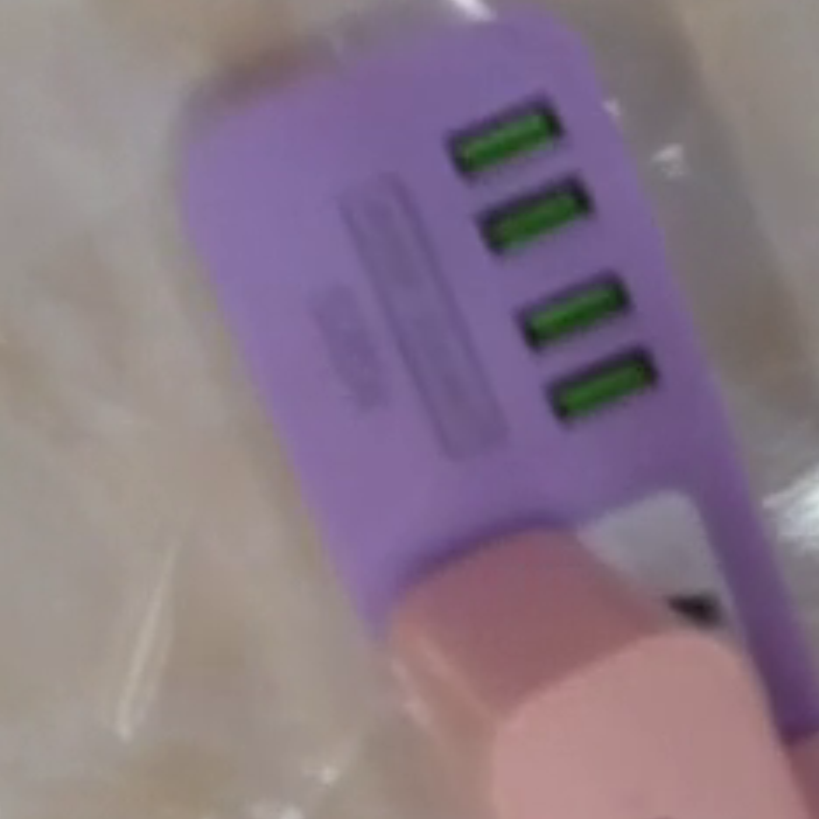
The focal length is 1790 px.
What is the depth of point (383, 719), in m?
0.238
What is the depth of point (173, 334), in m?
0.225
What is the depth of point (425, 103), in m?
0.194
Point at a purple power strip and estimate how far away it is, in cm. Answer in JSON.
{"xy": [330, 204], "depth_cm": 19.4}
